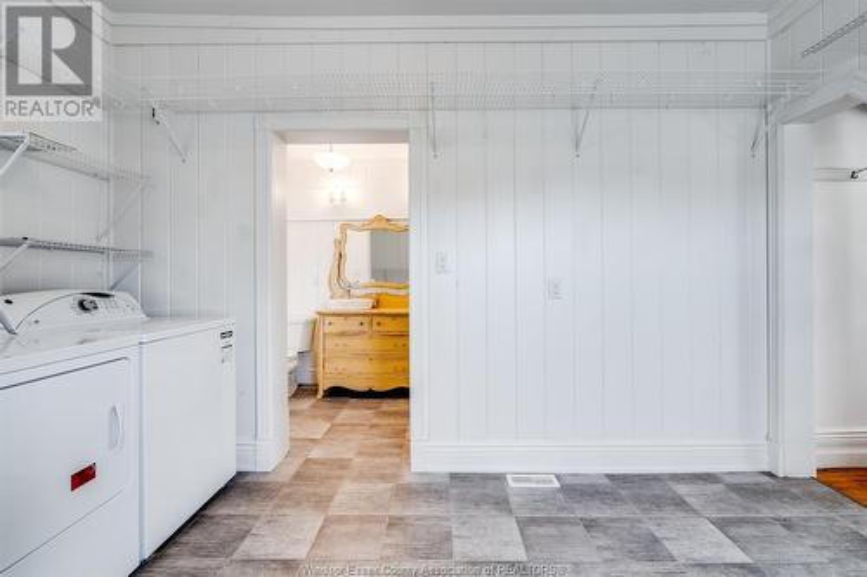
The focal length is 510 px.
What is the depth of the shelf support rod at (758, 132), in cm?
276.6
